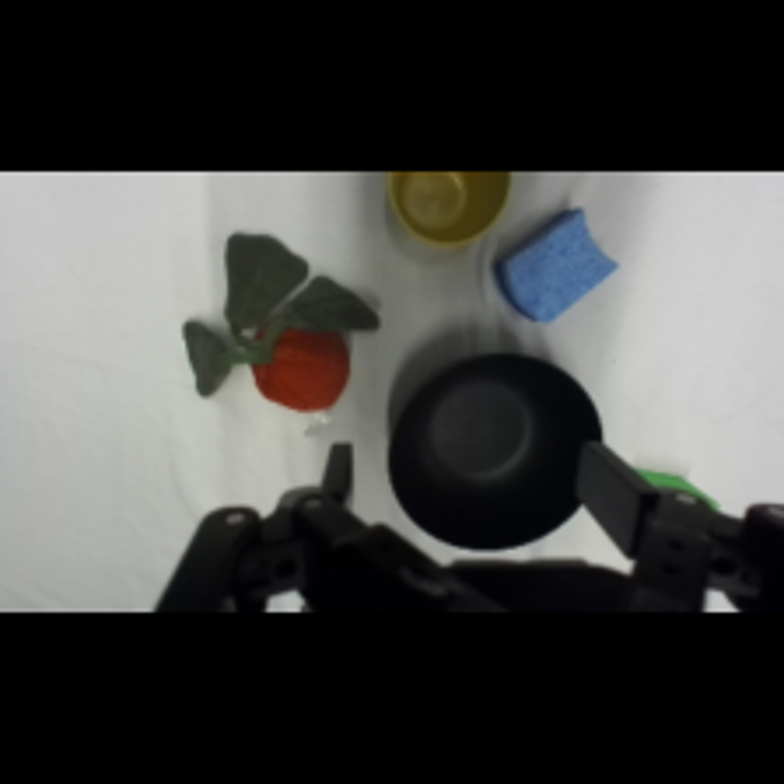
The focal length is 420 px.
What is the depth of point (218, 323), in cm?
37.5
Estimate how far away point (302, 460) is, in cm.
41.6
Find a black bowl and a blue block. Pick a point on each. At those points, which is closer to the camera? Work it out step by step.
Black bowl: at (488, 456), depth ~ 41.0 cm
Blue block: at (554, 271), depth ~ 32.7 cm
Comparison: 32.7 < 41.0
Answer: blue block
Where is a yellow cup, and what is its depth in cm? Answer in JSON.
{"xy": [442, 208], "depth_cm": 34.8}
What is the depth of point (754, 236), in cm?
36.1
